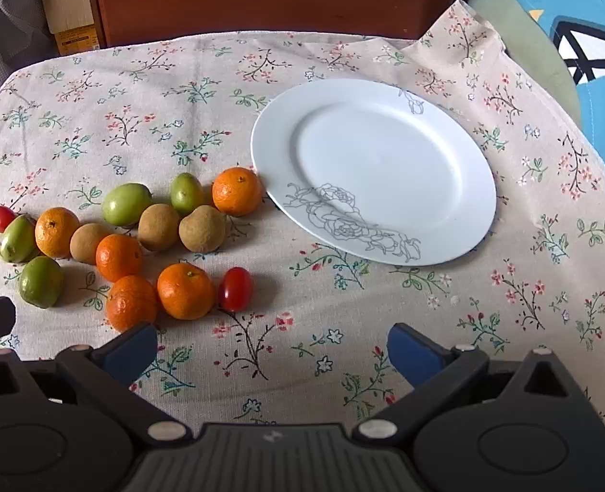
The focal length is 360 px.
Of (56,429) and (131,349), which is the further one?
(131,349)

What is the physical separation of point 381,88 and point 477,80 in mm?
125

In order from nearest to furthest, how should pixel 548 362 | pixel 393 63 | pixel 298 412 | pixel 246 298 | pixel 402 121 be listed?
pixel 548 362
pixel 298 412
pixel 246 298
pixel 402 121
pixel 393 63

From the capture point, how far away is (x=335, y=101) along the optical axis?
311mm

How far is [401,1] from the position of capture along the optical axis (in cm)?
34.4

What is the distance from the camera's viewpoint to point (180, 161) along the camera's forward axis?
259 millimetres

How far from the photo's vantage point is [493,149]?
1.055ft

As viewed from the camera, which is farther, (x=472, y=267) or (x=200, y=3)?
(x=200, y=3)

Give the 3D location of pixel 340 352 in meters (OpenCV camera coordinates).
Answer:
(0.022, 0.060, 0.198)

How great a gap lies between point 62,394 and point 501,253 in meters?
0.282

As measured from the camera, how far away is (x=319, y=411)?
0.177m

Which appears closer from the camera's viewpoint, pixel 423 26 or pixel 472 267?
pixel 472 267

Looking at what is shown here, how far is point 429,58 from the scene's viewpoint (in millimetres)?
385

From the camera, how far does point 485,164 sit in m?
0.284

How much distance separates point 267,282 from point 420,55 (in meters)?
0.358

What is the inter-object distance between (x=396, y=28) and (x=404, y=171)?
23.4 cm

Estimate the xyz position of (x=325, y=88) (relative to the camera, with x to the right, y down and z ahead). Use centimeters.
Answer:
(2.4, -14.7, 31.4)

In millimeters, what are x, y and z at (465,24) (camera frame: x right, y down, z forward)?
(184, -238, 307)

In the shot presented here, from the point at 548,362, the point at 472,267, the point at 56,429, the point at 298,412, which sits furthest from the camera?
the point at 472,267

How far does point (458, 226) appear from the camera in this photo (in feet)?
0.806

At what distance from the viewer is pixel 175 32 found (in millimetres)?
356

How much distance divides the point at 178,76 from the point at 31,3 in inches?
14.27

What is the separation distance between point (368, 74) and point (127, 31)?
29.3 cm
